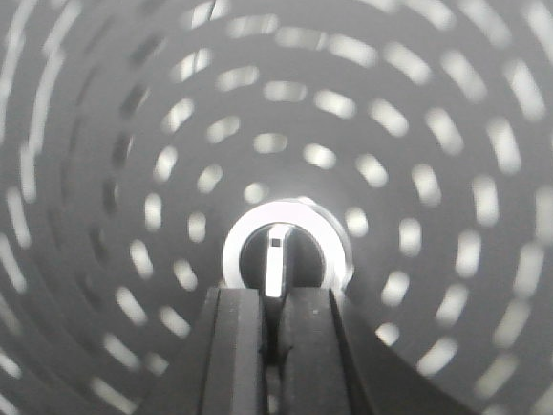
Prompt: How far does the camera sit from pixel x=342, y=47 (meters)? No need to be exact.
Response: 0.13

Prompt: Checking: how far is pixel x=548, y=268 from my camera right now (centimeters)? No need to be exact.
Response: 13

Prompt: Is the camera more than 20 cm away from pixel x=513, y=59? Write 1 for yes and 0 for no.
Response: 0

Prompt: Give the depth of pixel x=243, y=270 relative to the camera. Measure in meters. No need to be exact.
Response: 0.13

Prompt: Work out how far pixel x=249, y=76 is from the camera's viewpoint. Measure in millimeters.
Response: 138

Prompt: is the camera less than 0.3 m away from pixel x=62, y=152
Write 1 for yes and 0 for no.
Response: 1

